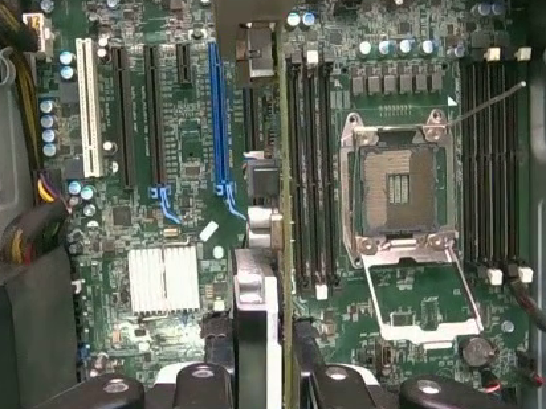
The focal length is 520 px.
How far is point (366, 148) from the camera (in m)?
0.340
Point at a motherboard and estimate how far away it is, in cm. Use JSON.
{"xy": [163, 144], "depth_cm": 33.9}
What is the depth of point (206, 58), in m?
0.336
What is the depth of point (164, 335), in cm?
34.7
